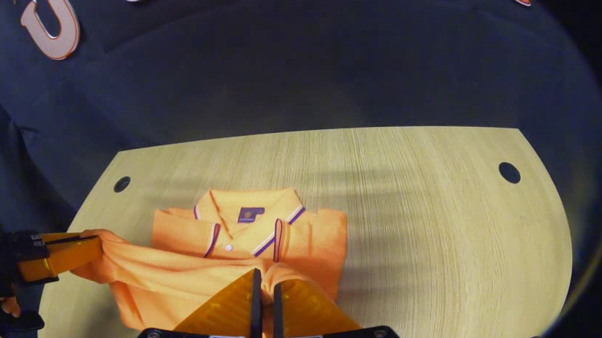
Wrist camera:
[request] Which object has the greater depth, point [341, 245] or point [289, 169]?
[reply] Point [289, 169]
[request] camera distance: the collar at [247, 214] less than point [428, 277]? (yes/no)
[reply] No
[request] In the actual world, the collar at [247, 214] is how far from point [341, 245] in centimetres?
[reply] 14.8 centimeters
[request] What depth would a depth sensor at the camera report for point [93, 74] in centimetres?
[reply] 31.0 centimeters
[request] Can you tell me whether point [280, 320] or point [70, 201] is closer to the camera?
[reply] Point [280, 320]
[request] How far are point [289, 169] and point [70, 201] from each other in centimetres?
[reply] 86.2 centimeters
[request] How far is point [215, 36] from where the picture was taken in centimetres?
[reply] 28.3 centimeters
